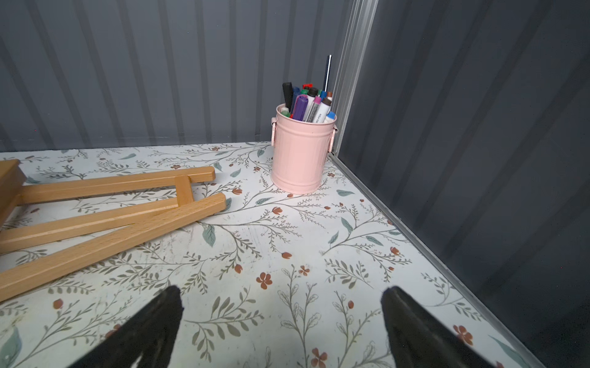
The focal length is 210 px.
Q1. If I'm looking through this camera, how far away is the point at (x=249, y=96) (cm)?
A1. 44.5

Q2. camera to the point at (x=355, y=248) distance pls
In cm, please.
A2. 27.4

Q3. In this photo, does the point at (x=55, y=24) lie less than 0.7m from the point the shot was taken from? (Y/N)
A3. Y

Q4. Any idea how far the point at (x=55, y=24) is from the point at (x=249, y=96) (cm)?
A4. 30.6

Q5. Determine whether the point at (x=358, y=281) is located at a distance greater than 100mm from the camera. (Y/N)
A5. Y

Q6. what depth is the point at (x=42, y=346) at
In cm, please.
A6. 15.6

